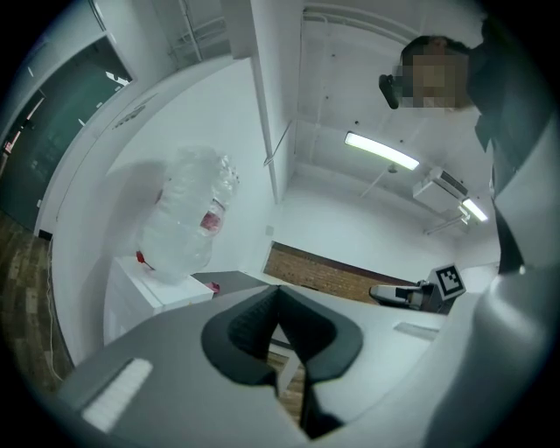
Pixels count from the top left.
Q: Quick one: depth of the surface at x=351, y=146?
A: Estimated at 1.895 m.
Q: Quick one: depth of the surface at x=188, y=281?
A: Estimated at 0.418 m.
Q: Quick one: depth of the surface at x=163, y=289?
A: Estimated at 0.279 m.
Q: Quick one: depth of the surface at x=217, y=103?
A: Estimated at 0.528 m.
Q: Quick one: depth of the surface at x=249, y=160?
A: Estimated at 1.089 m.
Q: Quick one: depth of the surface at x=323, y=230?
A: Estimated at 2.431 m.
